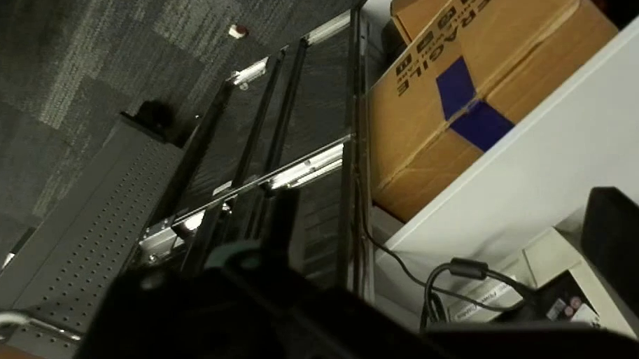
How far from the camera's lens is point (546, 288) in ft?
1.484

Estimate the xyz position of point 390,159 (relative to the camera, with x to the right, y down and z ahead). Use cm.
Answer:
(9.6, -2.7, 68.0)

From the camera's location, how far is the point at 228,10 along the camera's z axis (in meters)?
1.524

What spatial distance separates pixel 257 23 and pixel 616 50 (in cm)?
125.0

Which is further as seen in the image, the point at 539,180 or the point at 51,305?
the point at 51,305

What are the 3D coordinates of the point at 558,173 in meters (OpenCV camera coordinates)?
(0.232, -0.006, 0.483)

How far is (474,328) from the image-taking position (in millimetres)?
94

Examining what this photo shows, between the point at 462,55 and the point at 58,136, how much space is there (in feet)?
5.159

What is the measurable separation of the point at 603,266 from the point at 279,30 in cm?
148.6

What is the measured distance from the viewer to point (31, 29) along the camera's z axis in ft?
5.348

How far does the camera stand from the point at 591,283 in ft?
1.393

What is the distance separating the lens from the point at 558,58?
0.531 meters

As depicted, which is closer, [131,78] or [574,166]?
[574,166]

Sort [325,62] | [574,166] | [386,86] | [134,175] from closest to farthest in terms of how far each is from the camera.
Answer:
[574,166] < [386,86] < [325,62] < [134,175]

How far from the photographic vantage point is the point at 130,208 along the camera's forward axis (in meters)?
1.302

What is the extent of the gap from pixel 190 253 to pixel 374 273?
295 millimetres

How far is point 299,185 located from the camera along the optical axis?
0.773 meters

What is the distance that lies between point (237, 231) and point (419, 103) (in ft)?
1.014

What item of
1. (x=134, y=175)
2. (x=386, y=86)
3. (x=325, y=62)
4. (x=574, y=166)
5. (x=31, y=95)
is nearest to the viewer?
(x=574, y=166)

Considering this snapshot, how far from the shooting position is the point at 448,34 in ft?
2.465

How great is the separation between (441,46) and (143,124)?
1075 mm

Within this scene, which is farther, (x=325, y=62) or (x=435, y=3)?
(x=325, y=62)

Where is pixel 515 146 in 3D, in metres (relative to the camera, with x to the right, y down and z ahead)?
(0.186, -0.031, 0.474)
